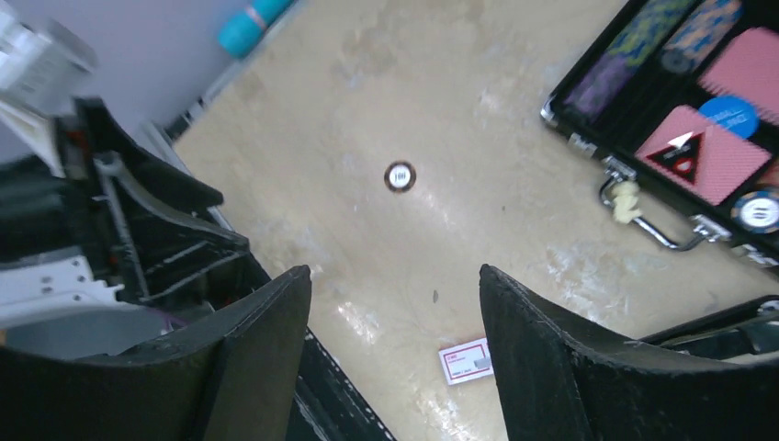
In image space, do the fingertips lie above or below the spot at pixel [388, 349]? above
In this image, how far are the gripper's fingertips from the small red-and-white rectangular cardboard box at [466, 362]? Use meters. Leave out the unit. 0.307
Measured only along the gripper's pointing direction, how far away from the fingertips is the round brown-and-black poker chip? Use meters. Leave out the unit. 0.299
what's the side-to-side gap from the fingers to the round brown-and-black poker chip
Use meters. 0.009 right
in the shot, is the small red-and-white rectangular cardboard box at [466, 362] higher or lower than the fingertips lower
